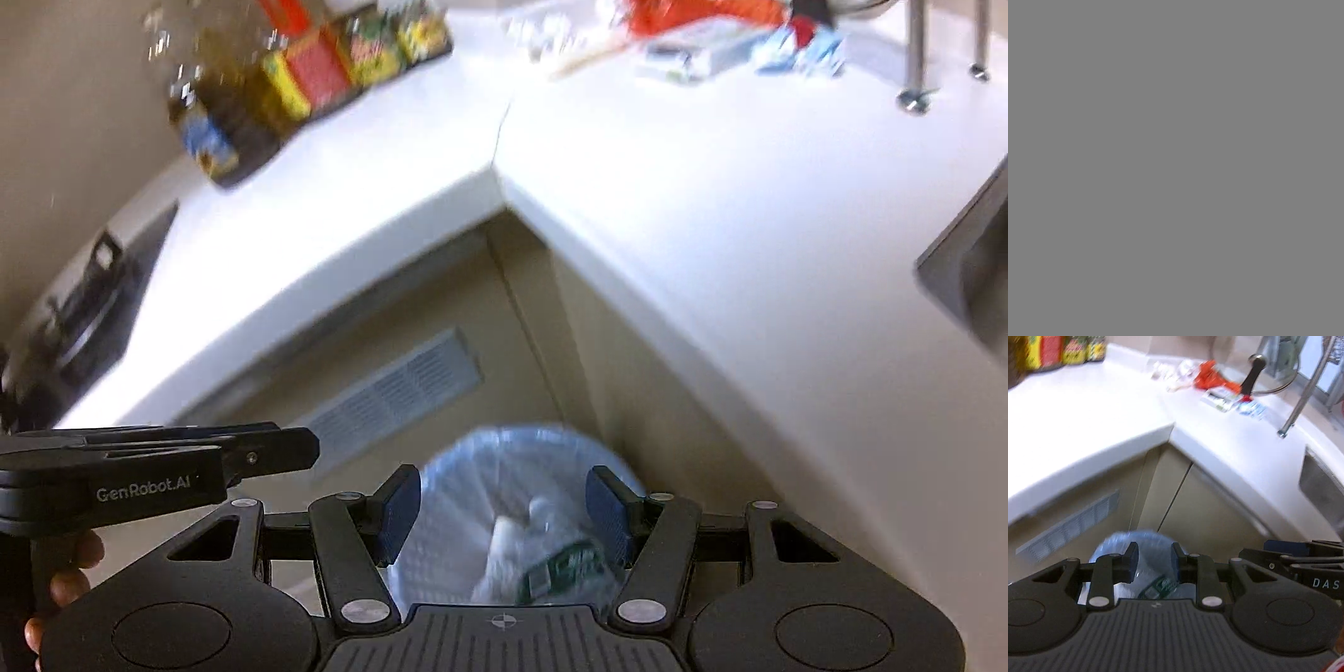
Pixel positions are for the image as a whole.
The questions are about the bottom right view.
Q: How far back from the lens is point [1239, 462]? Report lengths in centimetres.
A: approximately 28.6 cm
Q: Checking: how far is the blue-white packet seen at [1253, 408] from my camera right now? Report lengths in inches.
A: approximately 17.0 in
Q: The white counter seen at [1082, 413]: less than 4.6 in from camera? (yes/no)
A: no
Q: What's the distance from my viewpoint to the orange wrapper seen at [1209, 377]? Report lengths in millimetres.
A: approximately 419 mm
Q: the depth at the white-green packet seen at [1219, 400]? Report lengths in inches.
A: approximately 15.7 in
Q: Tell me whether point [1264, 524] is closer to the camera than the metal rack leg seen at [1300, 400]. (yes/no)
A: yes
